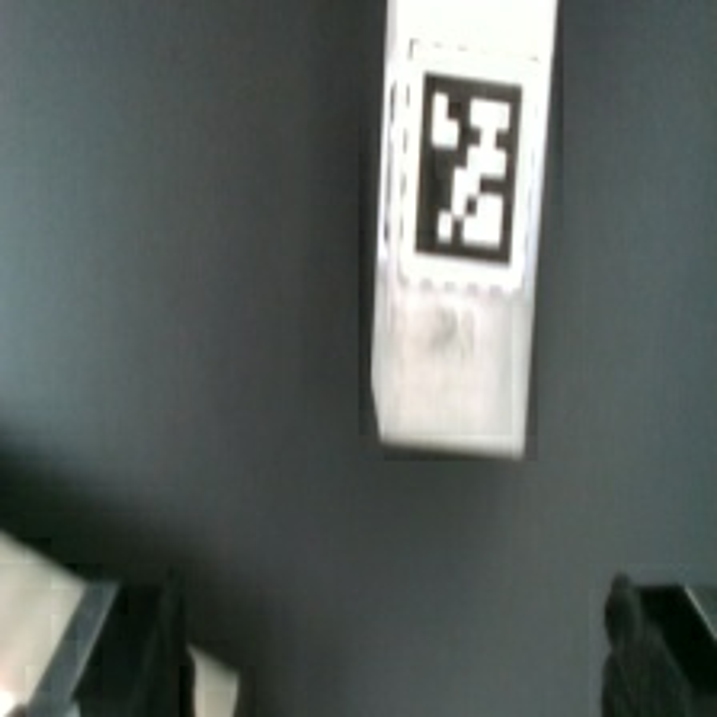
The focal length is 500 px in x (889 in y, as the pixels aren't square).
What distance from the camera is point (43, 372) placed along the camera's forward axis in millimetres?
128

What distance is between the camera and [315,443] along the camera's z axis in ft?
0.439

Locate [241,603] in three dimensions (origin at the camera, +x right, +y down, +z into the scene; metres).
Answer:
(-0.033, 0.038, 0.136)

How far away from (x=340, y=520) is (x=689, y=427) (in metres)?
0.097

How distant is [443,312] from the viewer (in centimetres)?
10.1

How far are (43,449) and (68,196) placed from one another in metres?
0.037

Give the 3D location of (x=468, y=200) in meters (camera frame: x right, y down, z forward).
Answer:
(0.021, -0.017, 0.100)

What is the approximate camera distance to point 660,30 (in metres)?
0.129

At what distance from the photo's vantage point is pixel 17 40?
0.121m

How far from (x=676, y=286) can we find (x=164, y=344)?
13.5cm

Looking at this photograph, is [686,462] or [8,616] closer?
[8,616]

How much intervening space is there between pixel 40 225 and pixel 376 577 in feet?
0.325

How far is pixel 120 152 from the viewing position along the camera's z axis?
0.125 m

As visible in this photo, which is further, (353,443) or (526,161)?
(353,443)

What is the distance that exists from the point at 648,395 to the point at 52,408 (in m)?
0.157

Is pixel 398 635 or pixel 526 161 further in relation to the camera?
pixel 398 635

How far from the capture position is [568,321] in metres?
0.135

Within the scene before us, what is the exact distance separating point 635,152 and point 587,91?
0.016 metres

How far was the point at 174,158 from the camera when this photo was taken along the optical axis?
0.411 feet

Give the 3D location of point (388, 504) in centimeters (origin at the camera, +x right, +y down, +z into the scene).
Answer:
(0.7, 2.3, 13.6)

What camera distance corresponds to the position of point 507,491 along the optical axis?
138 millimetres
